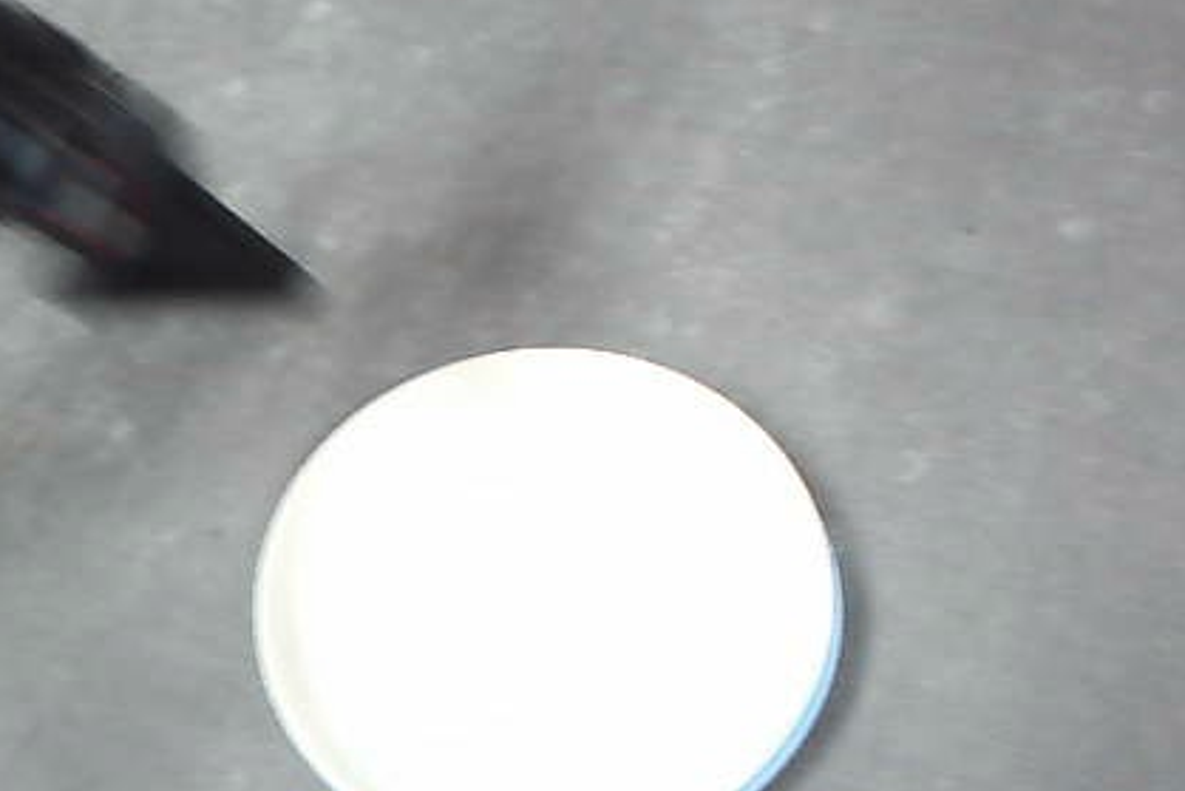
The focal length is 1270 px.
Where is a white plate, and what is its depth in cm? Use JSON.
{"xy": [551, 610], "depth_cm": 47.7}
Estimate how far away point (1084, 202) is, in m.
0.539
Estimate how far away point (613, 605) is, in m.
0.474
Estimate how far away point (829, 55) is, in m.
0.615
